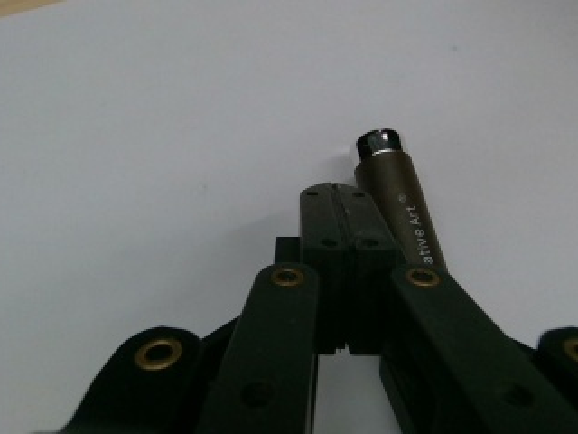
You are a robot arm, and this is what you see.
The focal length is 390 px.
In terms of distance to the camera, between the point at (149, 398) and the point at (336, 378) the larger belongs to the point at (336, 378).
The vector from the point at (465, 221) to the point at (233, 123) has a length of 9.2 cm.
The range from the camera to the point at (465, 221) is 12.8 cm.
